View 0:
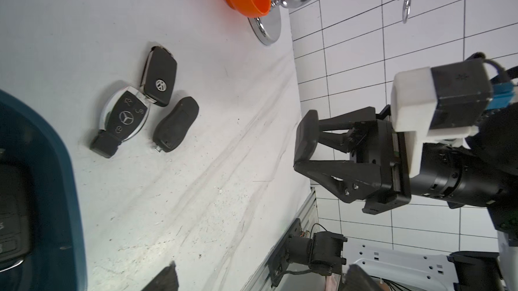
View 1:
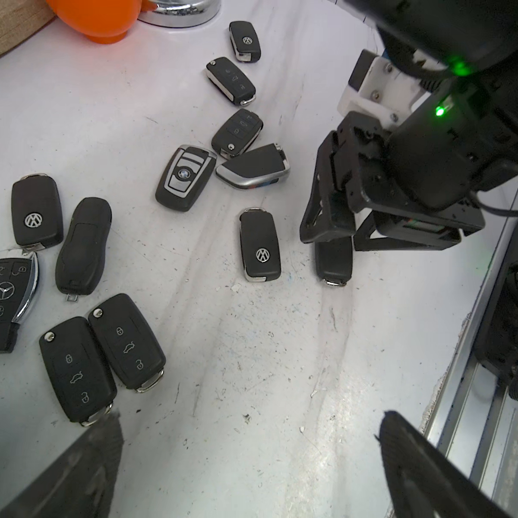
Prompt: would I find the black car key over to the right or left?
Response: left

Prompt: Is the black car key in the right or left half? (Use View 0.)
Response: left

